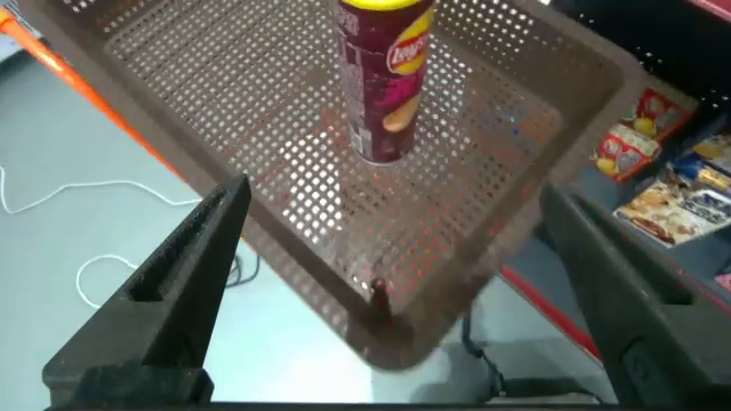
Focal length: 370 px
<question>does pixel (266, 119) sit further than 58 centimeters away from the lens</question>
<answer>no</answer>
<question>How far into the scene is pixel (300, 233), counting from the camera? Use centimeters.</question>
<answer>39.1 centimeters</answer>
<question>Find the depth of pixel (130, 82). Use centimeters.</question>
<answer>43.4 centimeters</answer>
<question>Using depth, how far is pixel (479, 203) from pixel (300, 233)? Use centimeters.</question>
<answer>18.7 centimeters</answer>
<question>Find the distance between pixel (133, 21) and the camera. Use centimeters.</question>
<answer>47.7 centimeters</answer>
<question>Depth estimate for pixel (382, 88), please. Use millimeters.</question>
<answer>285 millimeters</answer>
